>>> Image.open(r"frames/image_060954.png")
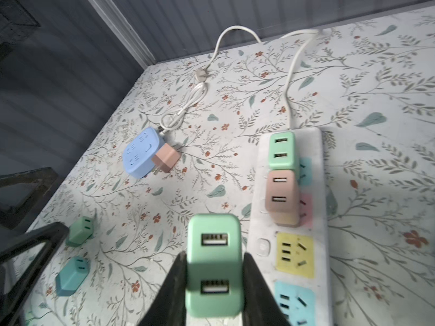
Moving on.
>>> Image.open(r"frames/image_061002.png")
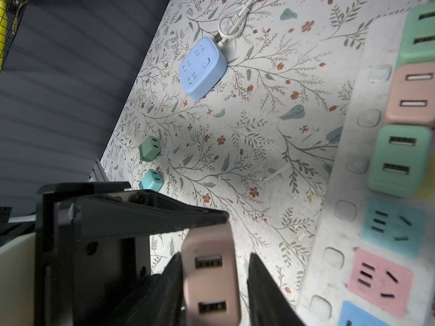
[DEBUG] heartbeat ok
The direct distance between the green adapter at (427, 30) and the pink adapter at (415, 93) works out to 4 centimeters.
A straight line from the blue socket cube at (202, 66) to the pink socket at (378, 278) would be 36 centimeters long.
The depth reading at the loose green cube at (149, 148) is 41 centimeters.
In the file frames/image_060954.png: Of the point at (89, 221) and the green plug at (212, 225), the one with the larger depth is the point at (89, 221).
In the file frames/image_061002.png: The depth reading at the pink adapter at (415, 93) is 12 centimeters.
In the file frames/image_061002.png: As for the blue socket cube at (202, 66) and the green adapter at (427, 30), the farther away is the blue socket cube.
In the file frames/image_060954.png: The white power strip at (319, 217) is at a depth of 18 centimeters.
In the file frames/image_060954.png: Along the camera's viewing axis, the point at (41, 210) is 57 centimeters out.
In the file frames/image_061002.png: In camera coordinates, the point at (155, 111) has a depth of 48 centimeters.
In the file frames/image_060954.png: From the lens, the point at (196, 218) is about 9 centimeters away.
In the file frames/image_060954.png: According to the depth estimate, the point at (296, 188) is 17 centimeters from the camera.
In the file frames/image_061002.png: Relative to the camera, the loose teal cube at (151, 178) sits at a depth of 38 centimeters.
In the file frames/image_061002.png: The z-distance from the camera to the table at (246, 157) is 28 centimeters.
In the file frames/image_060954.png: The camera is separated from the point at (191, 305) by 8 centimeters.
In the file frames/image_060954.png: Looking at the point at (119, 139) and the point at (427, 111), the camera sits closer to the point at (427, 111).
